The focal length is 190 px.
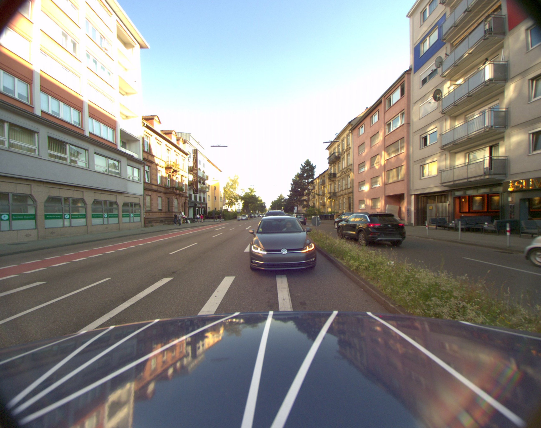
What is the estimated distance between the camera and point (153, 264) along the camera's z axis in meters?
6.79

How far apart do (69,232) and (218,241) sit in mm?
12421

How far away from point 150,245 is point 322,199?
149ft

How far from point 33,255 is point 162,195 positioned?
19.6m

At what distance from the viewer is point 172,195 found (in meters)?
28.4

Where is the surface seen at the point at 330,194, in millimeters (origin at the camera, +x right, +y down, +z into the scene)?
(12810, -4645, 41407)

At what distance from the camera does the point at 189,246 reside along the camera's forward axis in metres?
10.4

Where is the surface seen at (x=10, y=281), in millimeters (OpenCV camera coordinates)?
(-7468, 1862, 5446)

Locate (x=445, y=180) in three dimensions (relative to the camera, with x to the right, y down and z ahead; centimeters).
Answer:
(1327, -270, 1450)

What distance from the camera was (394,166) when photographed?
2127cm

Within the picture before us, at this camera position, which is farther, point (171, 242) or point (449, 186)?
point (449, 186)

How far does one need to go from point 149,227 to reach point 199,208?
1837cm

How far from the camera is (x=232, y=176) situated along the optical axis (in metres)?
56.6

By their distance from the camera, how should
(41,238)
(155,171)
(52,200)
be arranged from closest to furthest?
(41,238) < (52,200) < (155,171)

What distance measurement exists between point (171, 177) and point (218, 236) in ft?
68.9

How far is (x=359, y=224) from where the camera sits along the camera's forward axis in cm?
933

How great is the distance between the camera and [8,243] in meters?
11.3

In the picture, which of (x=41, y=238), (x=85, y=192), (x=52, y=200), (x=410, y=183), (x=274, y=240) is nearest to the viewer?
(x=274, y=240)

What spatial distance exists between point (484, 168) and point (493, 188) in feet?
5.50

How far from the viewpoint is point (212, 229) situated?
70.8 ft

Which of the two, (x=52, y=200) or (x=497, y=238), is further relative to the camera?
(x=52, y=200)

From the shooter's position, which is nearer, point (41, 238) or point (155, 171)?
point (41, 238)

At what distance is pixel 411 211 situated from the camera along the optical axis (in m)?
19.1
